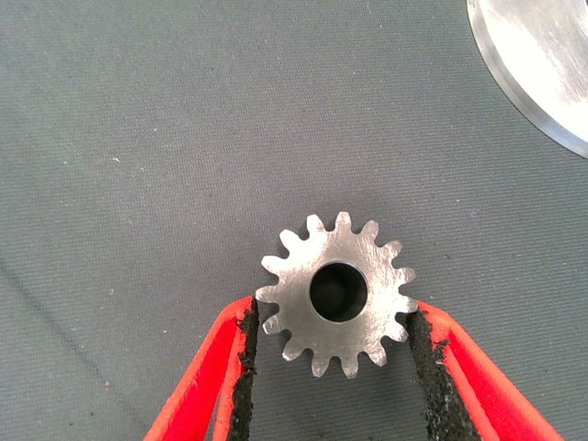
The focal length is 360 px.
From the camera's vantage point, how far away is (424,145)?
0.406 ft

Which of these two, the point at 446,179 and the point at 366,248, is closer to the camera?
the point at 366,248

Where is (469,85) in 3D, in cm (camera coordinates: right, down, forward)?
(6.2, -5.1, 13.0)

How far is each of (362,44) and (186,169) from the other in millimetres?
77

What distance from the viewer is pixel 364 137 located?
0.122 m

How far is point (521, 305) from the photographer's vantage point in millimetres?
118

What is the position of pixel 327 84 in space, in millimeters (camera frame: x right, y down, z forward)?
(9, -48, 124)

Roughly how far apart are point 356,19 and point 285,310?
0.107 meters

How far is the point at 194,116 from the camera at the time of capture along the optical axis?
0.382 feet

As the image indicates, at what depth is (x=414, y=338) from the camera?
0.093 m

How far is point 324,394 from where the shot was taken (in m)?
0.105

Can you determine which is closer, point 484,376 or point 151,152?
point 484,376

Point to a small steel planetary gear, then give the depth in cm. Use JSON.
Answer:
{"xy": [363, 277], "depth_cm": 9.7}

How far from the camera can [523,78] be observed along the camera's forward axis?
12.6 cm

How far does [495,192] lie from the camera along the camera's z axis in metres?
0.124

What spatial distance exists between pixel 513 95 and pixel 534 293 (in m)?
0.071

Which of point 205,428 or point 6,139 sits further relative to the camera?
point 6,139

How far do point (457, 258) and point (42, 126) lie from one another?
0.457 feet
